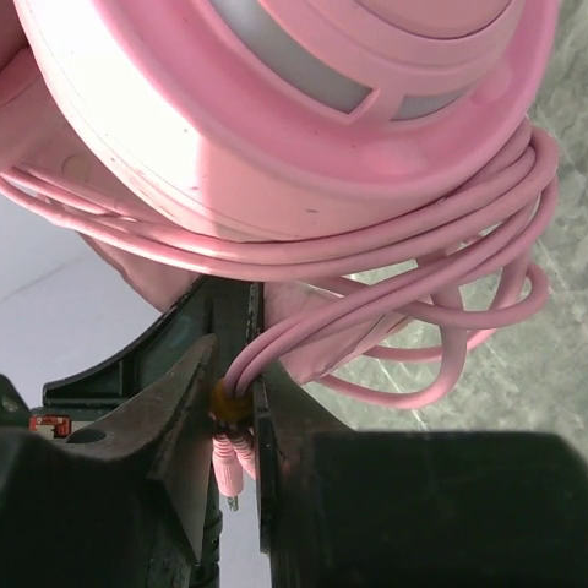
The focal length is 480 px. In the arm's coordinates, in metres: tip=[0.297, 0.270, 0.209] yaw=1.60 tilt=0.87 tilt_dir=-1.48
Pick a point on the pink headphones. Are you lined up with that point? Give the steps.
Pink headphones: pixel (299, 143)
Where the gripper would land if lowered vertically: (565, 113)
Error right in the picture ≈ 0.016 m (as if seen from straight overhead; perspective puts the point's pixel left of the landing spot)
Error up in the picture ≈ 0.083 m (as if seen from straight overhead; perspective puts the point's pixel below the landing spot)
Picture right, in the arm's axes = (cos(yaw), sin(yaw)) = (cos(1.60), sin(1.60)) = (-0.029, 1.000)
Picture up, in the arm's axes = (-sin(yaw), cos(yaw)) = (-1.000, -0.029)
Move = error right × picture right + error up × picture up = 0.016 × (-0.029, 1.000) + 0.083 × (-1.000, -0.029) = (-0.083, 0.014) m
New position = tip + move = (0.297, 0.270) + (-0.083, 0.014) = (0.214, 0.284) m
Length of the move = √((-0.083)² + 0.014²) = 0.084 m
Lined up (within 0.02 m)? 0.084 ≥ 0.02, so no
